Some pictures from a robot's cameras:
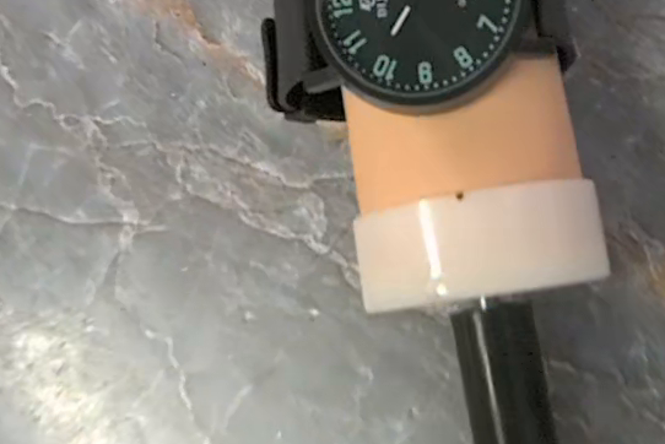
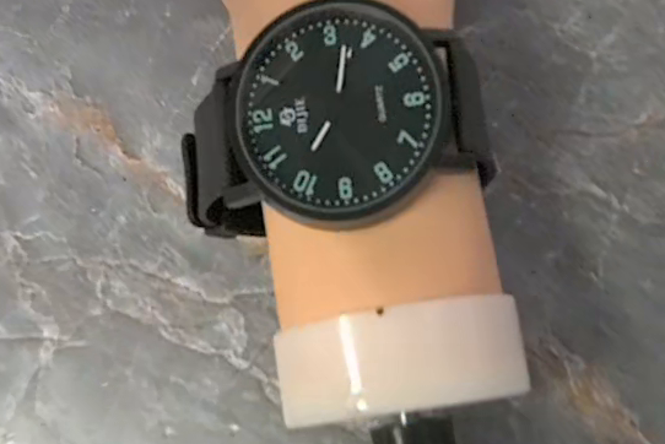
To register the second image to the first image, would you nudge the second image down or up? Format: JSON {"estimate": "up"}
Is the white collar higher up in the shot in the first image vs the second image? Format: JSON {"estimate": "yes"}
